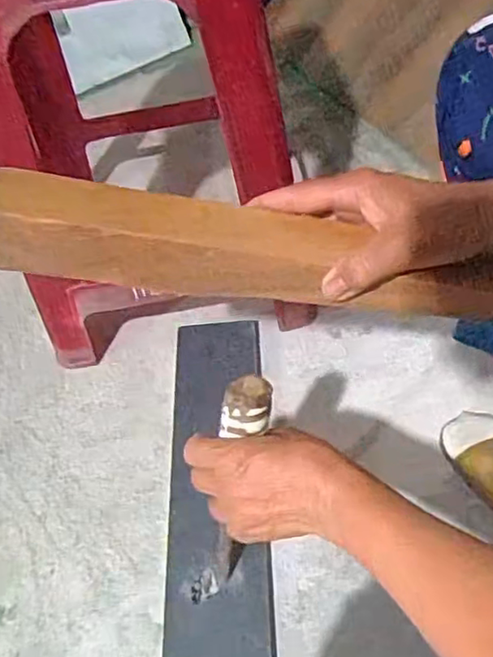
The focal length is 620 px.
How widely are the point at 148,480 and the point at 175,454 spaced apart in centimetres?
4.0

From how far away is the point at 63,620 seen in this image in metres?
0.562

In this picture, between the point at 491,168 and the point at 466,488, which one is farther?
the point at 466,488

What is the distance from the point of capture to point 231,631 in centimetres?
54.1

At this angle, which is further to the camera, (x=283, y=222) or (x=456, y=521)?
(x=456, y=521)

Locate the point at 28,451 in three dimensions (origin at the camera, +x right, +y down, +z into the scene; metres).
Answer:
(-0.238, 0.135, 0.676)

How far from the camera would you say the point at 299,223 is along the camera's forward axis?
0.383 m

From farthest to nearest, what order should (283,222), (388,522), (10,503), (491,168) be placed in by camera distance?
1. (10,503)
2. (491,168)
3. (283,222)
4. (388,522)

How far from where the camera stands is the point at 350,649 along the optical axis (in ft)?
1.751

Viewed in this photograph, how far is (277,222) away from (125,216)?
9.1 cm

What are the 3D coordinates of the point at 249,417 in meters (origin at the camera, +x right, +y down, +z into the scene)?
(0.002, 0.061, 0.425)

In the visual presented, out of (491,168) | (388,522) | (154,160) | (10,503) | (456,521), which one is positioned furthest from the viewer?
(154,160)

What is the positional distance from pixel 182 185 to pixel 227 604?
2.232 feet

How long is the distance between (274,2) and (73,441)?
911 millimetres

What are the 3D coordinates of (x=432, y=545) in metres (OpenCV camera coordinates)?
(0.096, 0.112, 0.316)

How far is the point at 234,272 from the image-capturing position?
35.9cm

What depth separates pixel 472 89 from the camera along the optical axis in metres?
0.431

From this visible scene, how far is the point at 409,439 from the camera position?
25.41 inches

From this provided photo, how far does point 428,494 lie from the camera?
1.966 ft

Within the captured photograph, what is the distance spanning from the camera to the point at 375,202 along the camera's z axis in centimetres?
35.9

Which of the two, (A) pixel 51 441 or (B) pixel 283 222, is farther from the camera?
(A) pixel 51 441

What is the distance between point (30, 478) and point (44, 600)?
13.1 cm

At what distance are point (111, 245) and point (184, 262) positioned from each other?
4.1 centimetres
